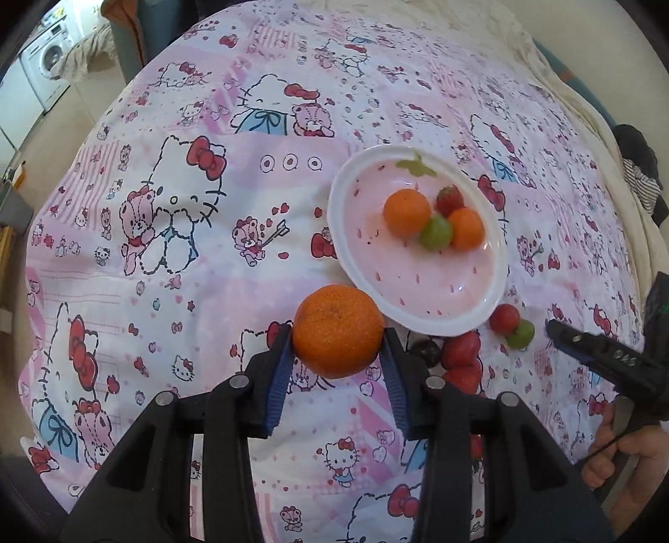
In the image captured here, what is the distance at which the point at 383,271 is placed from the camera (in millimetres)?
224

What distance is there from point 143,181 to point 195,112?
8.9cm

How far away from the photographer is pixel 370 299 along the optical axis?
0.384 ft

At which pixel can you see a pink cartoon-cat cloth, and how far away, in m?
[176,234], 0.184 m

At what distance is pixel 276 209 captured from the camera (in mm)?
215

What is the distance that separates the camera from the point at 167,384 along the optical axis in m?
0.142

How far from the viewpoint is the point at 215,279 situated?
17.4 centimetres

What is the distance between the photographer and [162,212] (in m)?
0.179

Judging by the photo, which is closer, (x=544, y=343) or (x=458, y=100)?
(x=544, y=343)

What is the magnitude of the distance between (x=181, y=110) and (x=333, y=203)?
194mm

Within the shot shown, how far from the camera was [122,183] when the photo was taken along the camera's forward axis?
169mm

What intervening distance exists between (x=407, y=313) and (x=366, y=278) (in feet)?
0.141

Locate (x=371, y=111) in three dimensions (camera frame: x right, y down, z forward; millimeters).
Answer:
(44, -197, 278)

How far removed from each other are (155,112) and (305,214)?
207mm

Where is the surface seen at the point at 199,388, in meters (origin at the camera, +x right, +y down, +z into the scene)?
(-0.097, 0.086, 0.150)

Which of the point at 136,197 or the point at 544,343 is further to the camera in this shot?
the point at 544,343

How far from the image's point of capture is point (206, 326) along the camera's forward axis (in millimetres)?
161

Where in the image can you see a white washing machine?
(48,63)

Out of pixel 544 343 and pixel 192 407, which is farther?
pixel 544 343
